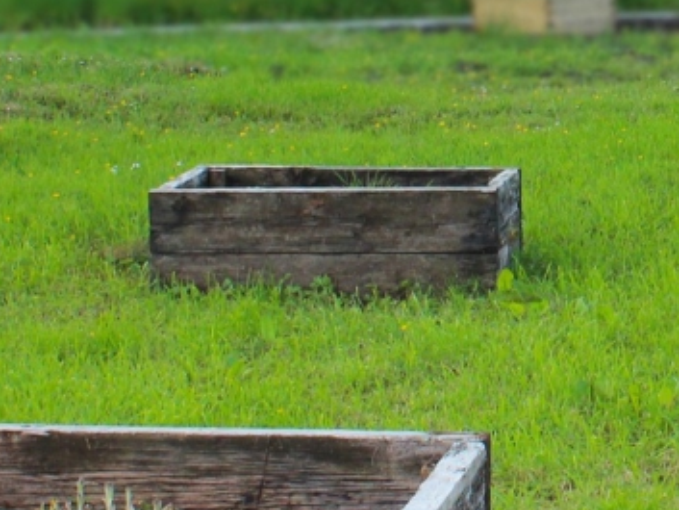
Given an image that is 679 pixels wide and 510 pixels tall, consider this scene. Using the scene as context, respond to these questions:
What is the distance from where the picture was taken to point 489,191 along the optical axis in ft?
23.4

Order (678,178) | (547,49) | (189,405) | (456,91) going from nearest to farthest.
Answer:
(189,405), (678,178), (456,91), (547,49)

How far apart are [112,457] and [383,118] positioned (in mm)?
7016

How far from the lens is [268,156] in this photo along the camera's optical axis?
980 cm

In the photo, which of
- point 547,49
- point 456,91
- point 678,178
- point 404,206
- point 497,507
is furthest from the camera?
point 547,49

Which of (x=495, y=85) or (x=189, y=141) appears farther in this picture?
(x=495, y=85)

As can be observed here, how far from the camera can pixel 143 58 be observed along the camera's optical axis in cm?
1318

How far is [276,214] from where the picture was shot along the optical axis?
23.9 feet

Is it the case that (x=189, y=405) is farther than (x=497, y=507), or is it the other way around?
(x=189, y=405)

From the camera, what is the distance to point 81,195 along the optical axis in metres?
8.99

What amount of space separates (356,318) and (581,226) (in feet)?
5.38

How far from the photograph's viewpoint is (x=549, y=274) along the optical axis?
24.2ft

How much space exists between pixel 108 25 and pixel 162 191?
418 inches

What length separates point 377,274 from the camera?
286 inches

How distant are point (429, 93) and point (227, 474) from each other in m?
7.89

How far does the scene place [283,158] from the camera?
9.70m

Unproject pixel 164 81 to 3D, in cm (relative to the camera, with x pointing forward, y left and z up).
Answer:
(1223, 115, 114)

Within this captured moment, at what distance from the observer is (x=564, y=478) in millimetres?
5289

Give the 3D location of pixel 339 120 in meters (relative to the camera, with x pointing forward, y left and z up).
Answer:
(11.11, 0.00, 0.81)

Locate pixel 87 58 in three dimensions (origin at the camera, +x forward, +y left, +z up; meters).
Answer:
(13.09, 1.78, 1.38)

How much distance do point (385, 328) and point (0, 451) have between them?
2698 millimetres

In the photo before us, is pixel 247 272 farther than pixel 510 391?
Yes

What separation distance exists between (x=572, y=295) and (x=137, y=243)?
205 centimetres
